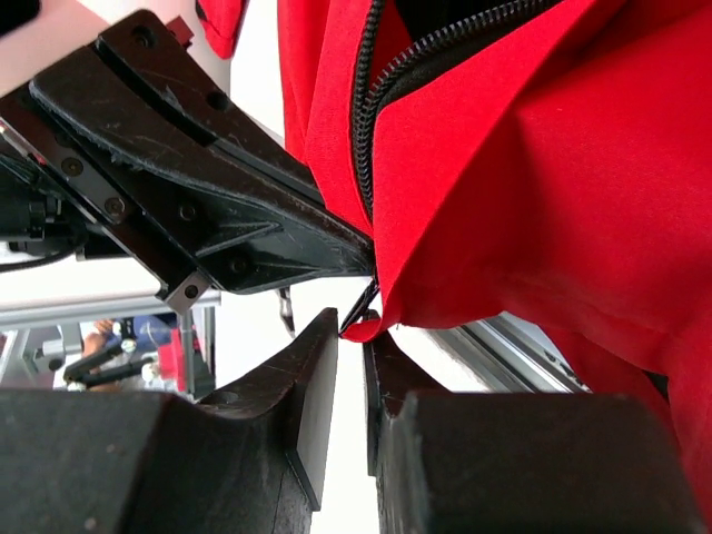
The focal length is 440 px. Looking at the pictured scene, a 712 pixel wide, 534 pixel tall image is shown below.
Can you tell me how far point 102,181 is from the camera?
15.9 cm

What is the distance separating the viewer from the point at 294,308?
1.431 feet

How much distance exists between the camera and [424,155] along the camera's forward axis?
0.096 meters

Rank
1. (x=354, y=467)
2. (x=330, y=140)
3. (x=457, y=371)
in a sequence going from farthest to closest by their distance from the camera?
(x=354, y=467) → (x=457, y=371) → (x=330, y=140)

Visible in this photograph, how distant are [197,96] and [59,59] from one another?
43 mm

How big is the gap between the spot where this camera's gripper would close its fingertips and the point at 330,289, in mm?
204

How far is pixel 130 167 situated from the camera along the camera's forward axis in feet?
0.521

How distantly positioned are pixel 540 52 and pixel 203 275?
15.5 centimetres

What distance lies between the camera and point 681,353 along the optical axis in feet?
0.356

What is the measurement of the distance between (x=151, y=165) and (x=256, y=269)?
5.7 centimetres

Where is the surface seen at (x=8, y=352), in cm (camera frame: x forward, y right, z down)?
(73.6, -61.0, 15.1)

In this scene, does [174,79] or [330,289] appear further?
[330,289]

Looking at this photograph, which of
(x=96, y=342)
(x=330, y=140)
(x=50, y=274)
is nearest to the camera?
(x=330, y=140)

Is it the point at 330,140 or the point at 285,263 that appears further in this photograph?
the point at 285,263

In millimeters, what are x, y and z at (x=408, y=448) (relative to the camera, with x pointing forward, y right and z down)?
(34, 3, 14)

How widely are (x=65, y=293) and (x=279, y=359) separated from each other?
663 millimetres

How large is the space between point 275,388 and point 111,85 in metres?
0.127

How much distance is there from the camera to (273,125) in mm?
465

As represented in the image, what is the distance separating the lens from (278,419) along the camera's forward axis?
62 millimetres

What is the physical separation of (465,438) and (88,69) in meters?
0.169

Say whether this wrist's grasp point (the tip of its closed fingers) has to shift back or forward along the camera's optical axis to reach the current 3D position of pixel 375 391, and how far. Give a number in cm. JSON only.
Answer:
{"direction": "back", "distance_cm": 6.9}

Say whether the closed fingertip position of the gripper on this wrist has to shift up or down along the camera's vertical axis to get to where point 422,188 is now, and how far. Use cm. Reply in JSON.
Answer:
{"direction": "up", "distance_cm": 3.6}

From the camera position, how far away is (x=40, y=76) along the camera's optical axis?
0.139m

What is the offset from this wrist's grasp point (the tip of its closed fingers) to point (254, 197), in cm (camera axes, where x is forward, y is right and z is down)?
(-0.5, -3.1, -4.1)

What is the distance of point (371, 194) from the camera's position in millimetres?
117

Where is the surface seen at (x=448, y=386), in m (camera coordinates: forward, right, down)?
(0.223, 0.042, 0.063)
